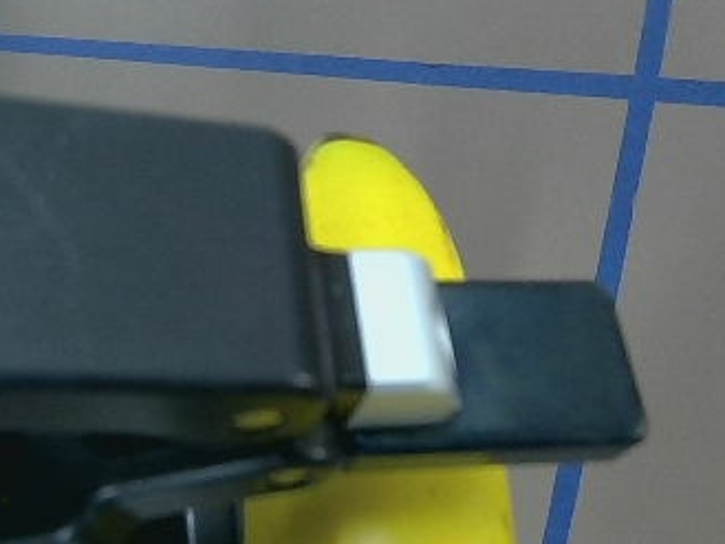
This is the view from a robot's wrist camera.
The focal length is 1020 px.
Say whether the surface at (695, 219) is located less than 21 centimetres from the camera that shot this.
No
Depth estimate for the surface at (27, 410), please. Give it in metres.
0.083
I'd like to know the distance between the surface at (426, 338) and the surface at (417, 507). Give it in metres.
0.036
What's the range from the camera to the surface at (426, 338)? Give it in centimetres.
10.2
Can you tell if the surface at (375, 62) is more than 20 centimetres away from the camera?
Yes
